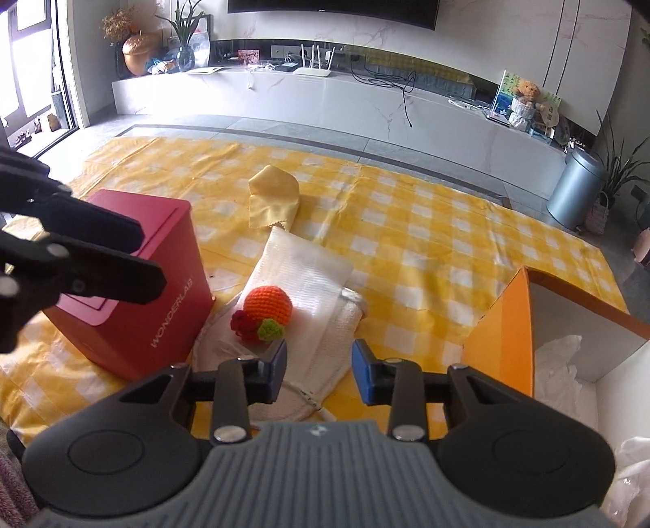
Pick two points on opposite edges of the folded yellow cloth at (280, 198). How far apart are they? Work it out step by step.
Actual size ≈ 6.5 cm
Edges: (249, 198), (300, 198)
Size in the image = 300 - 249 = 51 px
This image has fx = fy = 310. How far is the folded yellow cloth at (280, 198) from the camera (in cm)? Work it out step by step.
Distance from the camera = focal length * actual size / size in the image = 310 * 6.5 / 51 = 39.5 cm
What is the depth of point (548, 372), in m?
0.17
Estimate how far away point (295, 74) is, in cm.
137.4
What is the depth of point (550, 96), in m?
1.10
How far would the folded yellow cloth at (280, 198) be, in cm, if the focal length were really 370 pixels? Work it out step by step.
Distance from the camera = focal length * actual size / size in the image = 370 * 6.5 / 51 = 47.2 cm
